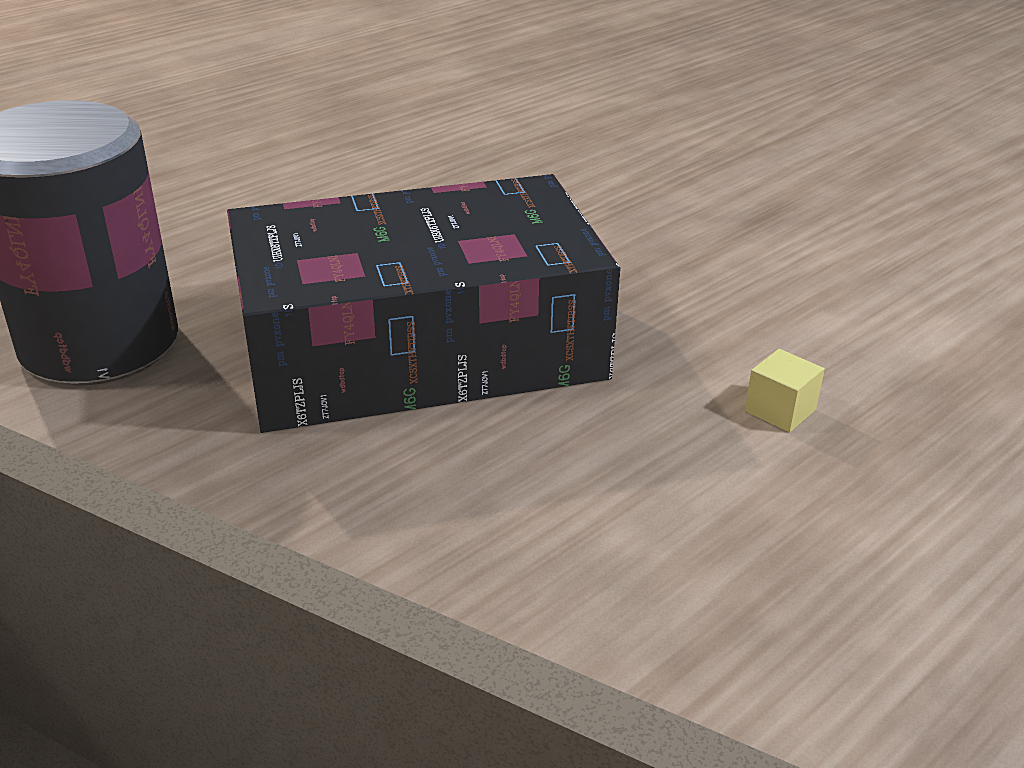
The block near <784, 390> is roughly 1.3 inches across.
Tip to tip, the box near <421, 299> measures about 6.3 inches.
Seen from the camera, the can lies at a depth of 18.4 inches.
